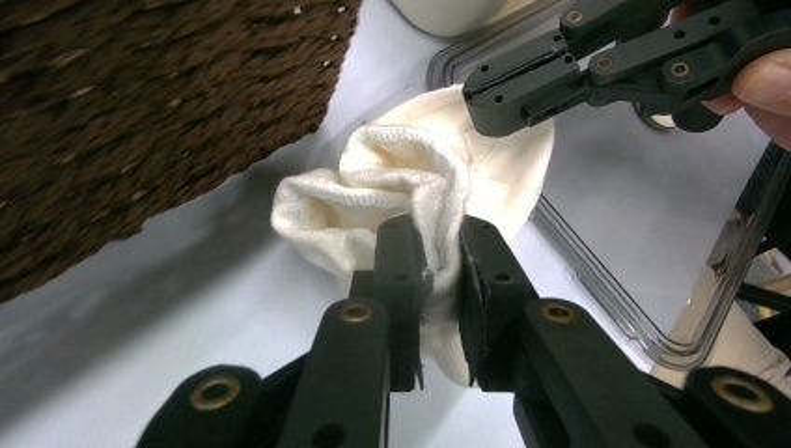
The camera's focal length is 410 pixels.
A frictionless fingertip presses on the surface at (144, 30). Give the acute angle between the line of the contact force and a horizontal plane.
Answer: 1 deg.
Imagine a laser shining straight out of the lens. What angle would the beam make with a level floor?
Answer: 60 deg.
